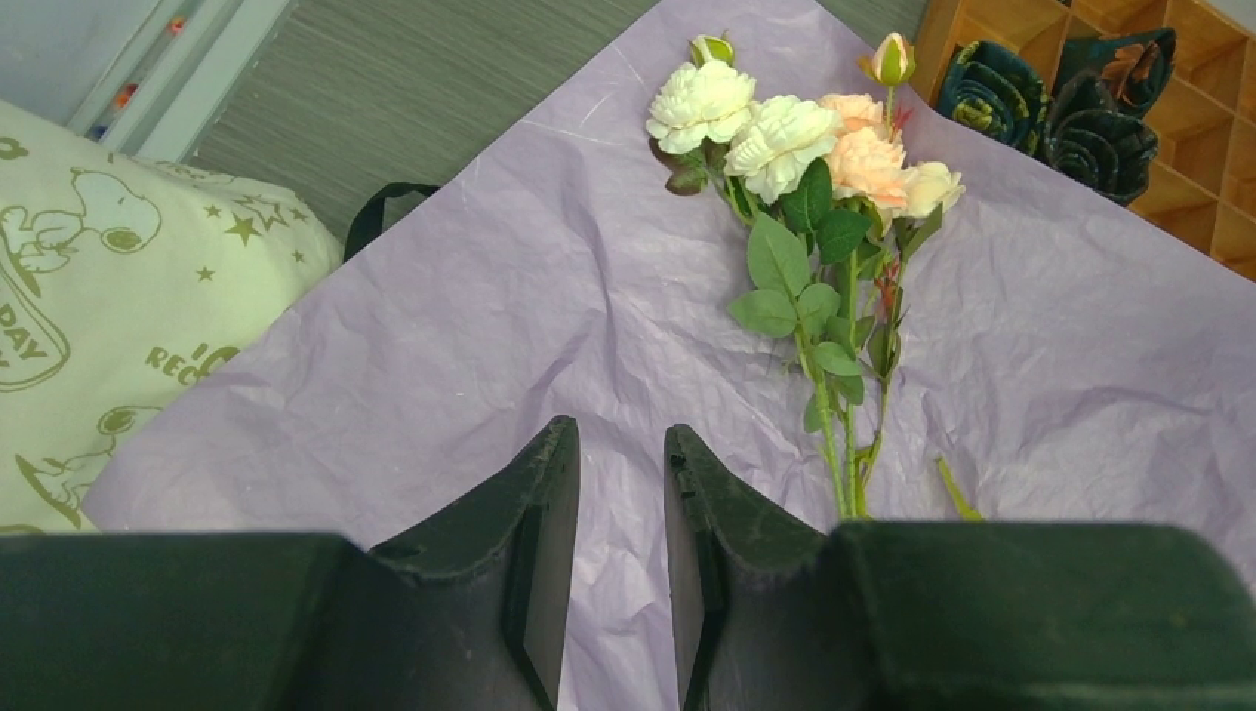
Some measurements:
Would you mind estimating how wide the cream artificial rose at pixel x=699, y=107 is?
About 6.5 cm
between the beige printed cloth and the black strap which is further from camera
The black strap
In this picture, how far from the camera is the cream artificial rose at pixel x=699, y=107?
About 39.2 cm
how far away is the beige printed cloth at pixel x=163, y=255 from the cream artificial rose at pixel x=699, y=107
About 29.2 cm
